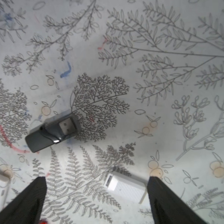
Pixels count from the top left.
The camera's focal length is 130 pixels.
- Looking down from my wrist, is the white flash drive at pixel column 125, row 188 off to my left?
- No.
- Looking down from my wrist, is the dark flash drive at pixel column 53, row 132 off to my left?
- Yes.
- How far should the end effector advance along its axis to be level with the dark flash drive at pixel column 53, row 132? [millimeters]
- About 32 millimeters.
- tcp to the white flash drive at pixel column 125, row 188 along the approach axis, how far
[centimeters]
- About 2.0 centimeters.
